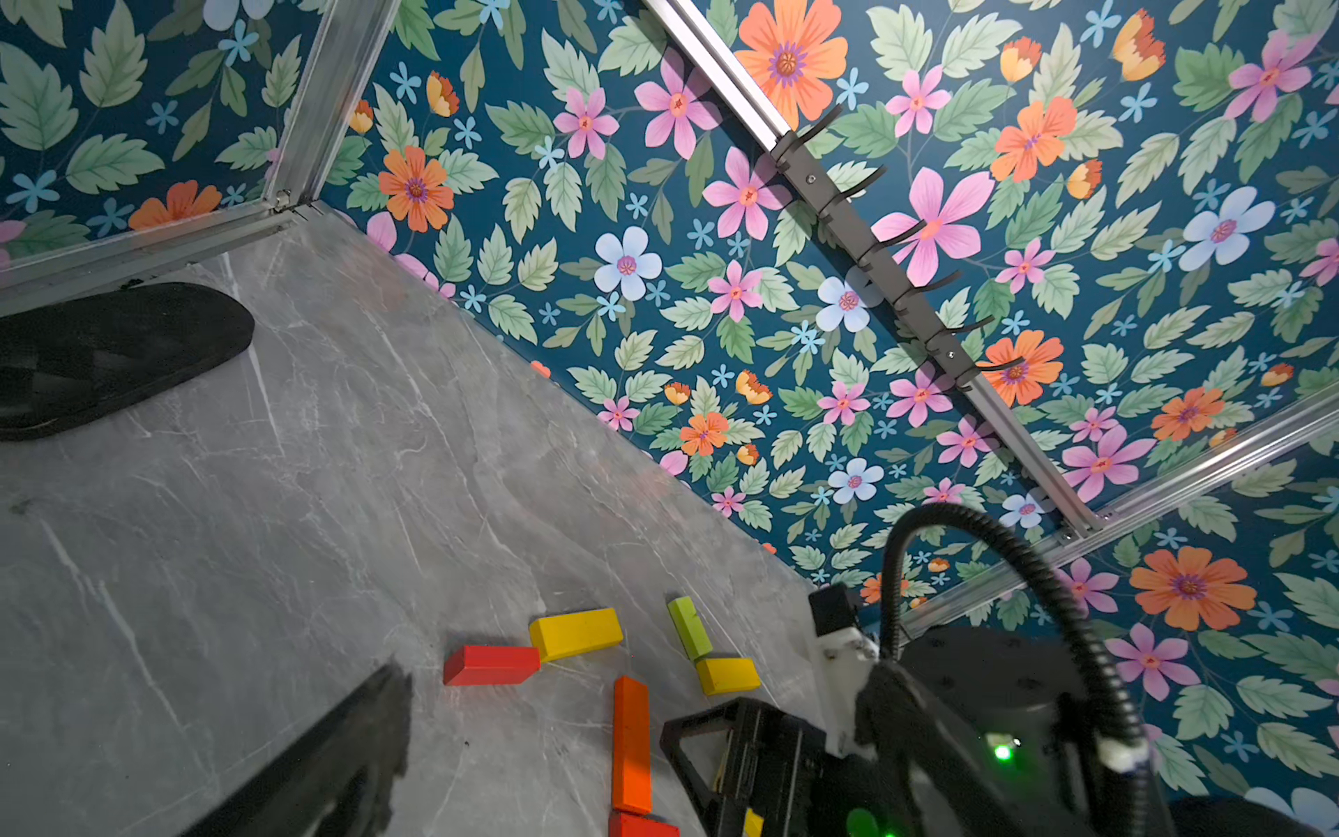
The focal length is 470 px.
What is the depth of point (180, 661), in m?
0.239
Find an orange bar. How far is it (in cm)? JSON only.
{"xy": [630, 692], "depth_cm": 40.8}
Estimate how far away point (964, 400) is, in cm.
69.2
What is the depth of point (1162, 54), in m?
0.460
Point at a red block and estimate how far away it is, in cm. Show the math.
Position in the image: (481, 664)
Endpoints: (445, 666), (540, 666)
Apparent size = 540 − 445 = 95 px
True size ≈ 6.6 cm
Depth = focal length × true size ÷ apparent size = 470 × 6.6 ÷ 95 = 32.7 cm
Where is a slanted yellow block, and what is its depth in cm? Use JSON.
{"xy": [727, 675], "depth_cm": 51.3}
